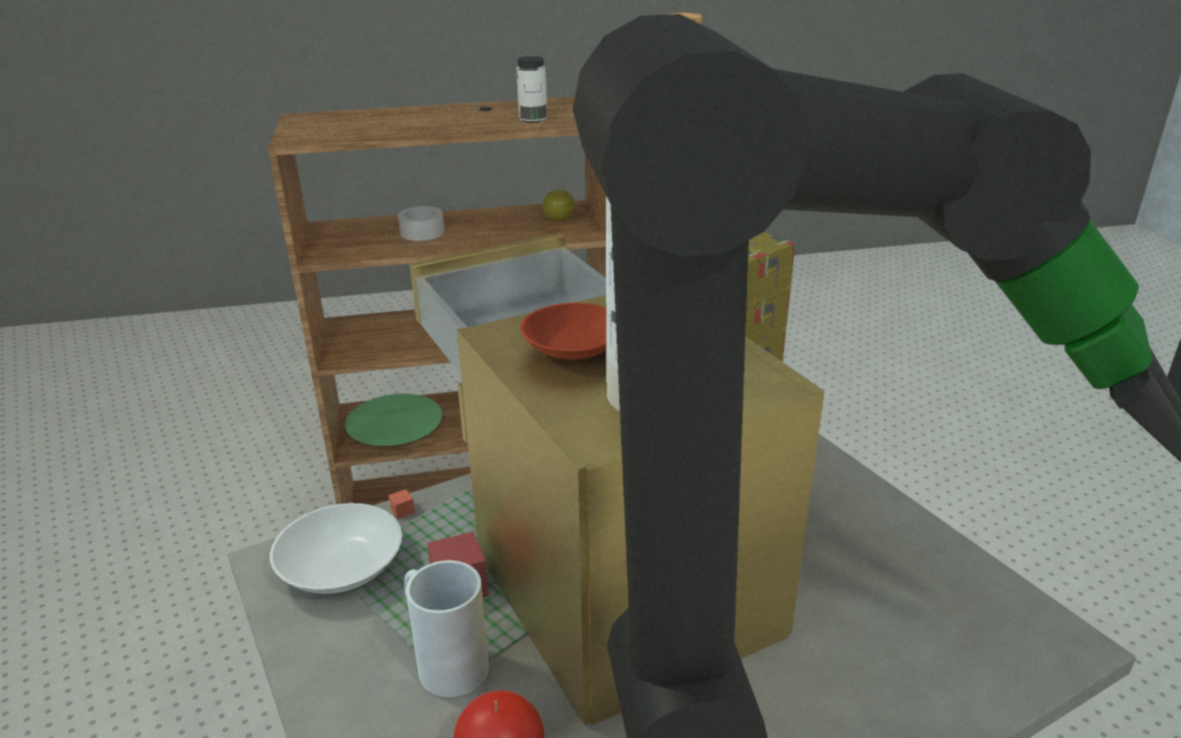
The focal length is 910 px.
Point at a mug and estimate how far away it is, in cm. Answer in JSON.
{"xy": [449, 631], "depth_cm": 84.2}
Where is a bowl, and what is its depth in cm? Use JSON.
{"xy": [566, 330], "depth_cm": 90.2}
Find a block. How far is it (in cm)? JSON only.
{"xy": [401, 504], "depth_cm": 111.7}
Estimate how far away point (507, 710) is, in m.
0.78
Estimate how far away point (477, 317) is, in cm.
114.2
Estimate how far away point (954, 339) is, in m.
3.42
